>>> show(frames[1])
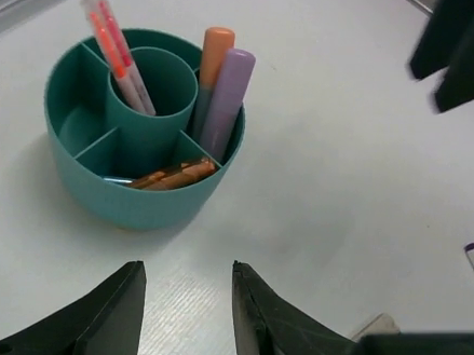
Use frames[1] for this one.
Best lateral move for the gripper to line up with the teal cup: left.
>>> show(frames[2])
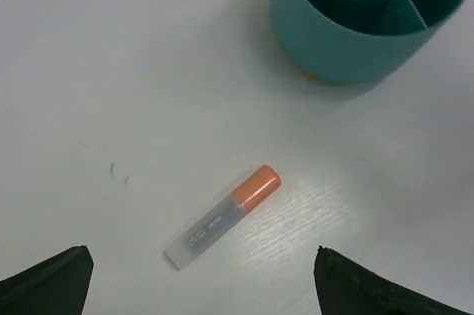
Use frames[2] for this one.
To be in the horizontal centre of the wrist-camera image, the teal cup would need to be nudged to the left.
